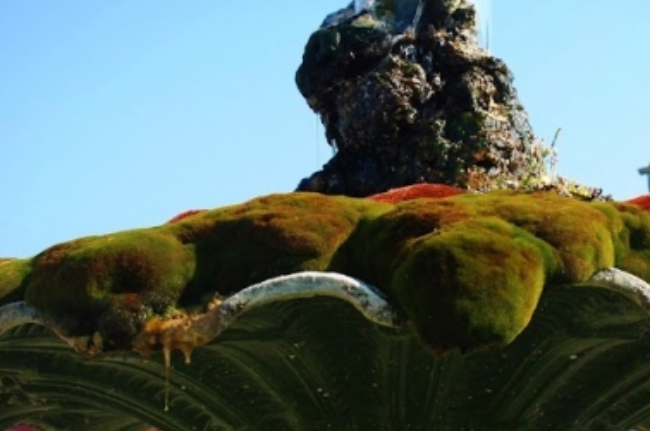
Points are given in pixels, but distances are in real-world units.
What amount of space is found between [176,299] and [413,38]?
112 inches

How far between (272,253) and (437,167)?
2.21m

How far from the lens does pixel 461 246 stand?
5.47 metres

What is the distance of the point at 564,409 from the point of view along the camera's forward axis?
7335mm

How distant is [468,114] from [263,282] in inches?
105

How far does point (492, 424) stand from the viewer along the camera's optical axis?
23.2ft

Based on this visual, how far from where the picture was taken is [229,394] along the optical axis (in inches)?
283

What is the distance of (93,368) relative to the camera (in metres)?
7.24

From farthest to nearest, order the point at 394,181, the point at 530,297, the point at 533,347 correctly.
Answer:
the point at 394,181 → the point at 533,347 → the point at 530,297

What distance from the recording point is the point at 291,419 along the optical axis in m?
7.17

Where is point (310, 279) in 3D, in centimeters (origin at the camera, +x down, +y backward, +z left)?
(25, -564, 6)

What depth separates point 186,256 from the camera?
5.98m

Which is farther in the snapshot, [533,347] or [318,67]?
[318,67]

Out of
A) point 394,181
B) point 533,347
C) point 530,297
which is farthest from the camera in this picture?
point 394,181

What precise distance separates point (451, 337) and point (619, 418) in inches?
103

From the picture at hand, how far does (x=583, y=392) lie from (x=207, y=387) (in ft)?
6.33

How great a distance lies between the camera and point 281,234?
5891 millimetres

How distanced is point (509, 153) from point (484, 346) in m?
2.70

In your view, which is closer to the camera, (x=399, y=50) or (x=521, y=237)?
(x=521, y=237)

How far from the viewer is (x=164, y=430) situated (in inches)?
324

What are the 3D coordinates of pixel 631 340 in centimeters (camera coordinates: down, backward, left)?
(60, -672, -147)

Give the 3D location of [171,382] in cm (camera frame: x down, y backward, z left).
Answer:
(83, -708, 76)

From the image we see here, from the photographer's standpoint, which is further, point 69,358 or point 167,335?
point 69,358
